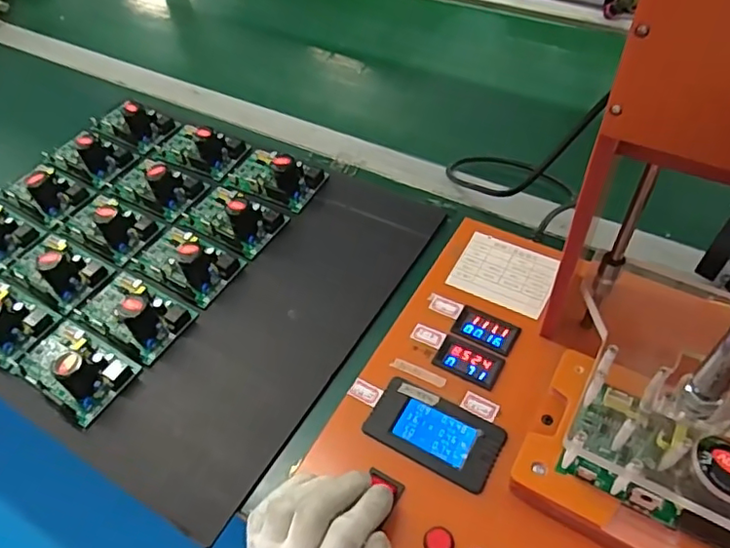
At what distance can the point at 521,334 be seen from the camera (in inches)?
17.33

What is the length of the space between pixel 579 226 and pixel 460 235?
0.18 metres

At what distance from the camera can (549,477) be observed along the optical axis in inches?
13.88

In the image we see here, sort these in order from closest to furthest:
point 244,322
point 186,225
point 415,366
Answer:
point 415,366, point 244,322, point 186,225

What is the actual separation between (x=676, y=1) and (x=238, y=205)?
1.547 feet

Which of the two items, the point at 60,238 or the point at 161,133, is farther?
the point at 161,133

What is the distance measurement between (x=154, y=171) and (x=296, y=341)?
29.0 centimetres

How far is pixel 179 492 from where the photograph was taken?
0.46 meters

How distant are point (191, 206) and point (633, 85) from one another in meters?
0.54

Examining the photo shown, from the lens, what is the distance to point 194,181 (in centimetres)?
70.7

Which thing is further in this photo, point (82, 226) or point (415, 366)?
point (82, 226)

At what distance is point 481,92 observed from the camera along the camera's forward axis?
98.0 centimetres

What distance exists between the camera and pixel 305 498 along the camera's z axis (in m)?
0.34

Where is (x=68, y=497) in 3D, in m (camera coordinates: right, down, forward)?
(-1.105, 0.834, 2.115)

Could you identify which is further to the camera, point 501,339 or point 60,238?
point 60,238

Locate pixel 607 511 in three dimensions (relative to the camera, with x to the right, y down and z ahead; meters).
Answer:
(0.145, 0.142, 0.340)

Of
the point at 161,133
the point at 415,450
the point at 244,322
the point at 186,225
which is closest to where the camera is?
the point at 415,450

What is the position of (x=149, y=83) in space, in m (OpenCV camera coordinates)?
(-0.336, -0.297, 0.885)

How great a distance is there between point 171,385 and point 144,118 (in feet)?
1.34

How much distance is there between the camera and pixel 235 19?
1.24 metres

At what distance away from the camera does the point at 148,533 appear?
221.9 cm

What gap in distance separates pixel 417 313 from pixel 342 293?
0.14 m

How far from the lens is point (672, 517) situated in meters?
0.33
